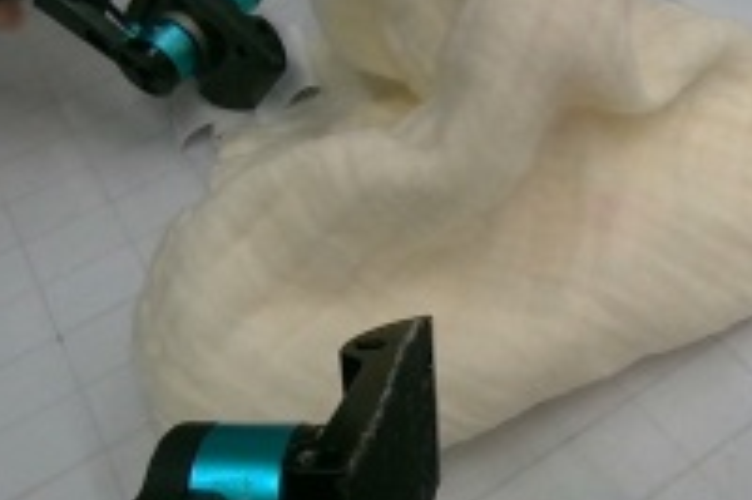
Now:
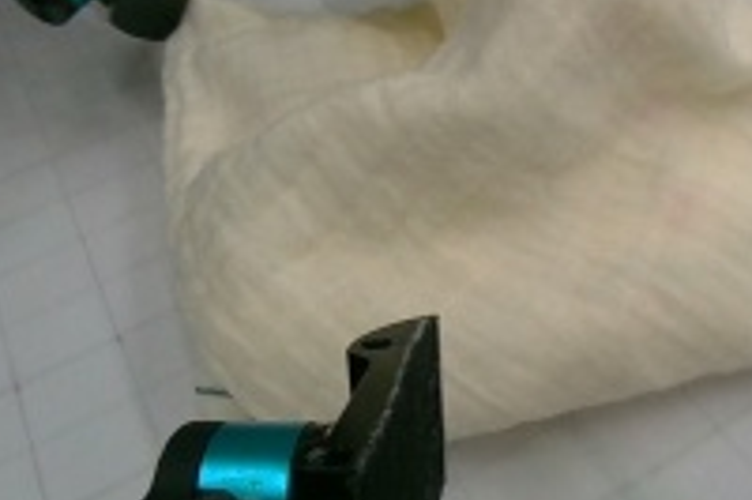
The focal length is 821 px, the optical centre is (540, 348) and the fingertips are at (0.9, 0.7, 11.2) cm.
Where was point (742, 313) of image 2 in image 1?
[673, 303]
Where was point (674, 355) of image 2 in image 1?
[619, 351]
